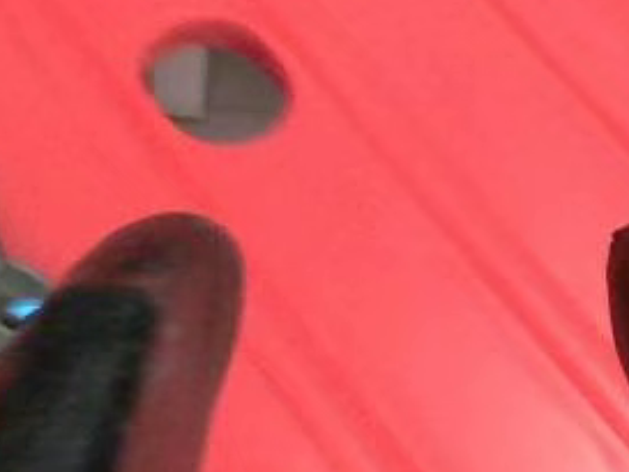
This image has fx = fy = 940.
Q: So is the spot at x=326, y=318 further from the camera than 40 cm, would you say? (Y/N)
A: N
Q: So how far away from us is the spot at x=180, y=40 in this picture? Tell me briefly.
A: Around 20.4 cm.
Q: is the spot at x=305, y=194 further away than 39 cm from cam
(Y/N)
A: N
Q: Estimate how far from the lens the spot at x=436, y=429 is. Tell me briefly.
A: Looks like 17.0 cm.
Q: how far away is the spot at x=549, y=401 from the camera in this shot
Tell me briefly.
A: Close to 17.5 cm.
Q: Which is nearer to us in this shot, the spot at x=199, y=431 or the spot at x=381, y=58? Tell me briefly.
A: The spot at x=199, y=431, by the look of it.
